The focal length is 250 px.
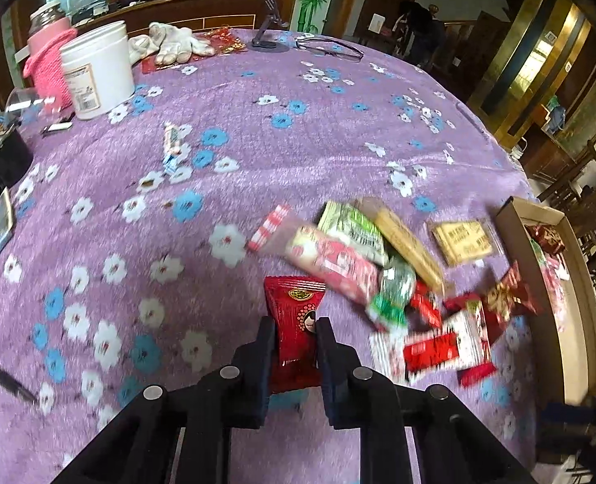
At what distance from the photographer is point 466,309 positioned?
141mm

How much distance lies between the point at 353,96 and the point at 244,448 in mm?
373

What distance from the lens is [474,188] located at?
9.78 inches

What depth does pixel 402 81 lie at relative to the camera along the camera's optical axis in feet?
1.277

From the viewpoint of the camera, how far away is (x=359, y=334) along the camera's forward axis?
0.138m

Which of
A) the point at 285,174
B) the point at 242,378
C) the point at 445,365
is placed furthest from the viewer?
the point at 285,174

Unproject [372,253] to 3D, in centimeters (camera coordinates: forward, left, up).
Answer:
(14.9, -4.5, -0.7)

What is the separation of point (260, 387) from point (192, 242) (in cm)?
10.1

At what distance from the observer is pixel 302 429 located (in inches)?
4.12

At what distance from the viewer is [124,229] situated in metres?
0.140

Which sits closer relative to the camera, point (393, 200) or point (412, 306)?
point (412, 306)

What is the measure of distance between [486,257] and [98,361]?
31.5 centimetres

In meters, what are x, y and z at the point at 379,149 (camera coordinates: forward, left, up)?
(0.233, -0.081, 0.093)

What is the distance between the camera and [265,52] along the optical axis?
33.5cm

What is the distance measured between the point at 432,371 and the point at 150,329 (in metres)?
0.175

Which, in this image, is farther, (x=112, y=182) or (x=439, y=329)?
(x=112, y=182)

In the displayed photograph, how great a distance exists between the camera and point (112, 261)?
0.129 meters

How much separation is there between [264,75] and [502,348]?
39.9cm

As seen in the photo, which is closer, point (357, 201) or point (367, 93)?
point (357, 201)

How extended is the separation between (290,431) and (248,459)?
28mm

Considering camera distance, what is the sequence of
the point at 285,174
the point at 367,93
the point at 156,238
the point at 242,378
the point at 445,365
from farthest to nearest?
the point at 367,93
the point at 285,174
the point at 156,238
the point at 445,365
the point at 242,378

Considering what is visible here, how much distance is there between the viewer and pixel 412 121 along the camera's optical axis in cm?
29.4

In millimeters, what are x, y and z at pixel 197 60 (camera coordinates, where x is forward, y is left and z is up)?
(288, 149, 279)
